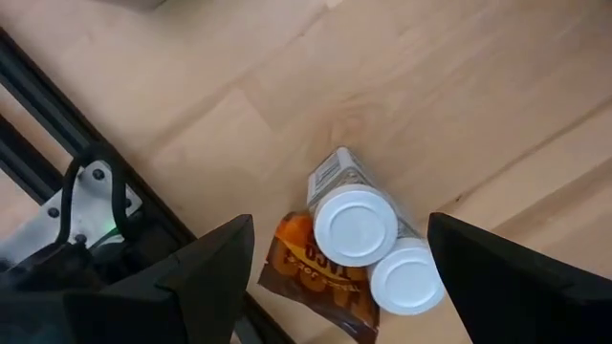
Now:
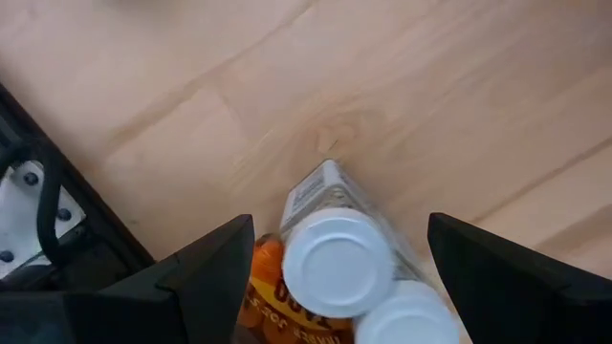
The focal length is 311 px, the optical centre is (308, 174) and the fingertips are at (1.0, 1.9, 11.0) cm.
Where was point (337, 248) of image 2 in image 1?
[354, 213]
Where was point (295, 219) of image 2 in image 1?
[319, 195]
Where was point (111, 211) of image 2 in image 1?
[160, 199]
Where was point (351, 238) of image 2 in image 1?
[365, 205]
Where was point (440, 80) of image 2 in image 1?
[433, 75]
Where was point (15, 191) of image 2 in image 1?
[87, 185]
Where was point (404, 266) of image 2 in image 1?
[405, 228]
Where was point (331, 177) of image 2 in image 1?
[345, 161]
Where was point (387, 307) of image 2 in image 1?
[393, 257]
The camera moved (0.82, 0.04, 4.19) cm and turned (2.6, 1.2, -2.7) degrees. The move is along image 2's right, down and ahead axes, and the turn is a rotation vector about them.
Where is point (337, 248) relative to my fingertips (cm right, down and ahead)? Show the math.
Same point in image 1: (354, 213)
Lens distortion: small
With the camera's turn undone = (354, 213) rotated by (-2.6, -1.2, 2.7) degrees = (345, 229)
Disparity in y = 229 − 248 = -19 px
Pixels from centre = 229 − 174 = 55 px
Depth = (focal length × move down − pixels from centre × move ahead) / disparity = (311 × 0.04 − 55 × 4.19) / (-19) = (12.44 − 230.45) / (-19) = -218.01 / (-19) = 11.5 cm
Right of the camera = (x − centre x) × depth / focal length = (337 − 308) × 11.5 / 311 = 1.1 cm
Down from the camera = (y − centre y) × depth / focal length = (248 − 174) × 11.5 / 311 = 2.7 cm
Offset = (right, down, depth) − fingertips = (1.1, 2.7, 11.5) − (1.0, 1.9, 11.0) = (0.1, 0.8, 0.5) cm
Would the fingertips close on that exact spot? yes
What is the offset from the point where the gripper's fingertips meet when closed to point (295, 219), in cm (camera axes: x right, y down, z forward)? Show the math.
Same point in image 1: (319, 195)
Lens distortion: small, but the shift is too small to rely on once the turn is undone
Depth ≈ 15.2 cm
Right of the camera = (x − centre x) × depth / focal length = (295 − 308) × 15.2 / 311 = -0.6 cm
Down from the camera = (y − centre y) × depth / focal length = (219 − 174) × 15.2 / 311 = 2.2 cm
Offset = (right, down, depth) − fingertips = (-0.6, 2.2, 15.2) − (1.0, 1.9, 11.0) = (-1.6, 0.3, 4.2) cm
Would the fingertips close on that exact spot? no
